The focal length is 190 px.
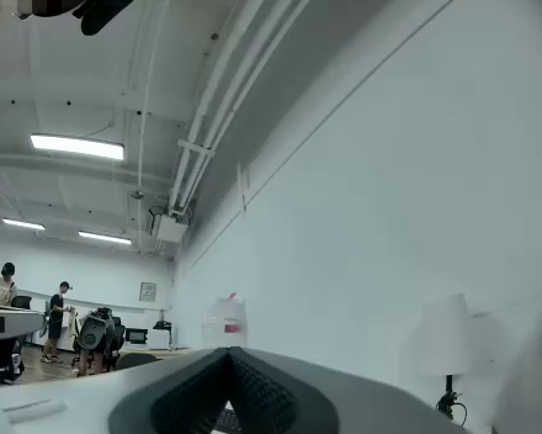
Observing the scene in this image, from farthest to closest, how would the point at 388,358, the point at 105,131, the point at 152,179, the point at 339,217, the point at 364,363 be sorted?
the point at 152,179, the point at 105,131, the point at 339,217, the point at 364,363, the point at 388,358

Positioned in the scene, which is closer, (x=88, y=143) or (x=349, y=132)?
(x=349, y=132)

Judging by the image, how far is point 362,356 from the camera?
1.845ft

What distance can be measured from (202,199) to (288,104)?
7.392 ft

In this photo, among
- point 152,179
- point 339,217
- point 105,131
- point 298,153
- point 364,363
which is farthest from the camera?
point 152,179

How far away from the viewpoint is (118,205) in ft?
10.336

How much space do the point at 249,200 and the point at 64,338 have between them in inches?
187.62

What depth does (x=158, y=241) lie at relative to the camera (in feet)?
13.653

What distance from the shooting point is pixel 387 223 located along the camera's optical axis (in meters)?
0.679

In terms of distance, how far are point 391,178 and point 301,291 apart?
658mm

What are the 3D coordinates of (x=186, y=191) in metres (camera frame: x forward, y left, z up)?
(2.306, 1.094, 0.364)

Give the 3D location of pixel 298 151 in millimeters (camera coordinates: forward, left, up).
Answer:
(1254, -189, 436)

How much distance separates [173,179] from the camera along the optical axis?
9.118 feet

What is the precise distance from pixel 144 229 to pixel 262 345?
4113 millimetres

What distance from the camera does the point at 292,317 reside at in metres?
0.910

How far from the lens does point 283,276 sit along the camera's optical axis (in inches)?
41.97

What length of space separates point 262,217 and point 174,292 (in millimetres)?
4172

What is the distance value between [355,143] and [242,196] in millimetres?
1141

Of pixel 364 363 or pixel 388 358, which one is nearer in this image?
pixel 388 358

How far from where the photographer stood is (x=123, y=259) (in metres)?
4.051

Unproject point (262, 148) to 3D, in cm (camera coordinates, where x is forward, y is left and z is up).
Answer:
(174.3, 6.1, 63.9)

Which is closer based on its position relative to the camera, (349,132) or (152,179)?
(349,132)

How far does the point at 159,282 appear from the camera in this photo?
4.445m
